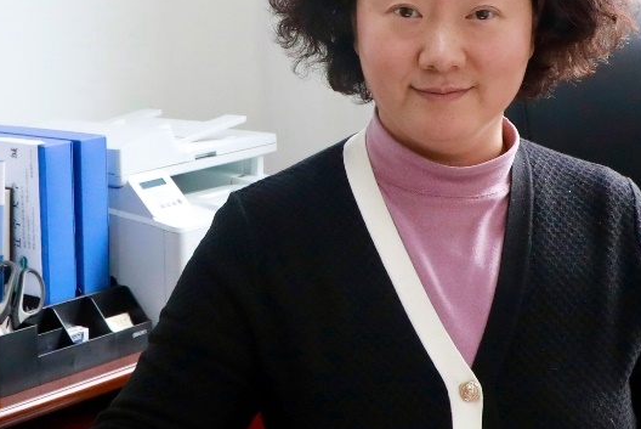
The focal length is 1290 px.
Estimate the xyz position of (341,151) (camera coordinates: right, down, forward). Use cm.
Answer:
(2, -6, 132)

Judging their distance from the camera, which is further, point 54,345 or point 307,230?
point 54,345

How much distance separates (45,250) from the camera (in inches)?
74.5

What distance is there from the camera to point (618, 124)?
1.46 m

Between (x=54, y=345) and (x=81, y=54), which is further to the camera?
(x=81, y=54)

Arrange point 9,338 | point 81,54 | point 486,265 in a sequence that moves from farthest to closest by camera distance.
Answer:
point 81,54 > point 9,338 > point 486,265

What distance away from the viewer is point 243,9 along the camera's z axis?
2.66 meters

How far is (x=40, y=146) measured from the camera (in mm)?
1864

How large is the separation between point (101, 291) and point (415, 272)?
87 centimetres

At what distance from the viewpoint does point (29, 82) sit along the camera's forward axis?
2.25 meters

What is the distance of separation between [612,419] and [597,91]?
41cm

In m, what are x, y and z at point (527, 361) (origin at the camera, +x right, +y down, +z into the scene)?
(0.19, 0.14, 1.20)

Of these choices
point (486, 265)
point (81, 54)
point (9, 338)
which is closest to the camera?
point (486, 265)

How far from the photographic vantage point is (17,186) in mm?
1891

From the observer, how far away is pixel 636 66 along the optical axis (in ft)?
4.77

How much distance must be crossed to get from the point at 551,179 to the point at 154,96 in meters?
1.34

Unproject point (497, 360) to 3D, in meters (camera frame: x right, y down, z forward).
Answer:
(0.16, 0.13, 1.18)

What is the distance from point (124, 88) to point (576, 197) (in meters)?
1.32

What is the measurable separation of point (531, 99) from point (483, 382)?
389mm

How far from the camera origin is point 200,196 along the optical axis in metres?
2.13

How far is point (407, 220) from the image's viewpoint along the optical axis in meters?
1.27

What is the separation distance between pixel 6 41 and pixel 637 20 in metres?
1.16

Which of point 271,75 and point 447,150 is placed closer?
point 447,150
